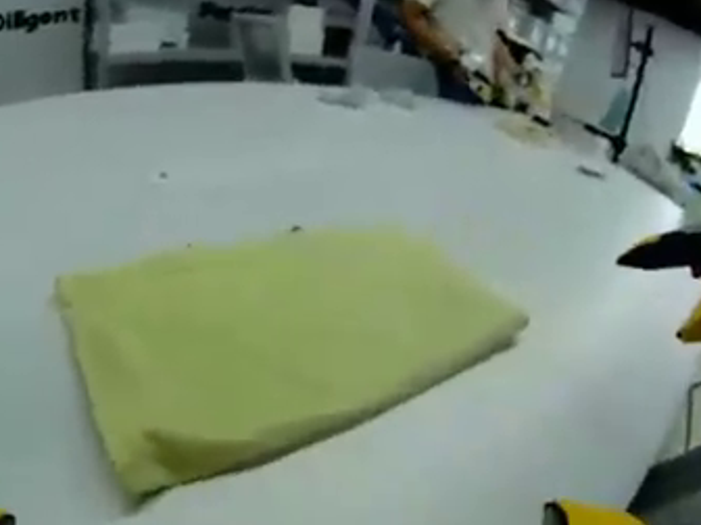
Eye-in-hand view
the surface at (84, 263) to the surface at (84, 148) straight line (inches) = 12.8
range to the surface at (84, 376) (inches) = 9.3
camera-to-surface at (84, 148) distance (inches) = 22.2
